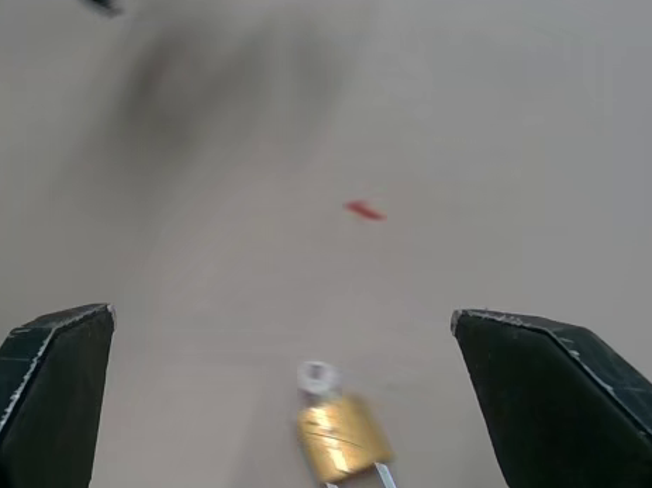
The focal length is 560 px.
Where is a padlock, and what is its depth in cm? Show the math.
Pixel: (344, 442)
Opposite edges: (309, 459), (378, 424)
Size in pixels = sqrt((378 - 309)^2 + (459 - 424)^2) = 77 px
Real size: about 2.5 cm
Depth = focal length * real size / size in pixels = 560 * 2.5 / 77 = 18.2 cm
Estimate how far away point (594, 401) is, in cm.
6.6
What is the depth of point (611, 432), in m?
0.063
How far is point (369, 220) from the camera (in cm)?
22.5
